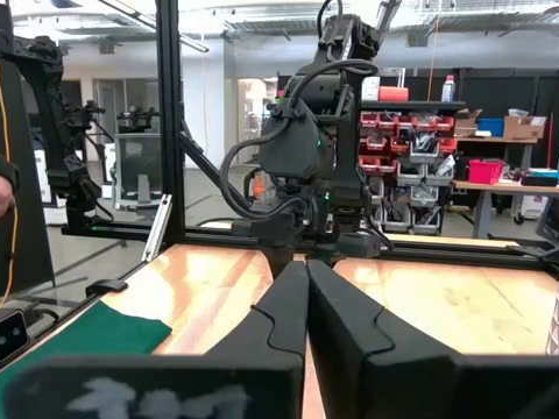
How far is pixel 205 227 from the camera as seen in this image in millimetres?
861

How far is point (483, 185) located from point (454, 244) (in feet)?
5.545

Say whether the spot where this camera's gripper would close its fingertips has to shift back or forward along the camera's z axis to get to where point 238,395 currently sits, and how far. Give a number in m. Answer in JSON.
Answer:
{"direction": "back", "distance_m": 0.074}

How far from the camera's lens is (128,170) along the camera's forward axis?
11.030 ft

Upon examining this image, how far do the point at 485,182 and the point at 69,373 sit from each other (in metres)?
2.645

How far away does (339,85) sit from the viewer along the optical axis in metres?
0.432

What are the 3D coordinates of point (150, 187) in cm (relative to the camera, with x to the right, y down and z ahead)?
(-115.7, -19.4, 335.4)

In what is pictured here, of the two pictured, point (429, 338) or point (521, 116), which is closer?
point (429, 338)

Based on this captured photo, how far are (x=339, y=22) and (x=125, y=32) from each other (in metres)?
5.067

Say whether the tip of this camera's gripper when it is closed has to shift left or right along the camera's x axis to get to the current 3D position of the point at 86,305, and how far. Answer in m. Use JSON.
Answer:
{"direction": "left", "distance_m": 0.279}

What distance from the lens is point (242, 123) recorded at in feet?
16.409

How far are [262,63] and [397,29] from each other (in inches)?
66.56

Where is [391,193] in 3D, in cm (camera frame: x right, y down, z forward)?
(70.0, -9.8, 238.5)

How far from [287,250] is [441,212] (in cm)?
208.3

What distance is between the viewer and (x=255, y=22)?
4.834 metres

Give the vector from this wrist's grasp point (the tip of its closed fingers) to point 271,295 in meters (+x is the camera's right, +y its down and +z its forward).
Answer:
(-0.009, -0.001, -0.029)

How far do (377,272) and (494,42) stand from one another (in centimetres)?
488.6

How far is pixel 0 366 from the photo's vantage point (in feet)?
1.247

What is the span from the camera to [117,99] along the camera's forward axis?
4.832m

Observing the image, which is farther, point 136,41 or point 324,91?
point 136,41

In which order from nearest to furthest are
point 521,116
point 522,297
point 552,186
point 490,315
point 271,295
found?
point 271,295 < point 490,315 < point 522,297 < point 552,186 < point 521,116

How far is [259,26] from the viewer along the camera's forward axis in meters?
4.841

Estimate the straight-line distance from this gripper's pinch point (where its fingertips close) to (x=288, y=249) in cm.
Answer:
36.3

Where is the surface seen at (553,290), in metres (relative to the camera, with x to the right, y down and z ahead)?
(0.443, 0.131, 0.620)

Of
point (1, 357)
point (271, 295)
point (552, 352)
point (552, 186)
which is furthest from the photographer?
point (552, 186)

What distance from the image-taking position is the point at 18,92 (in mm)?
2175

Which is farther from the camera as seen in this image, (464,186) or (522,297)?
(464,186)
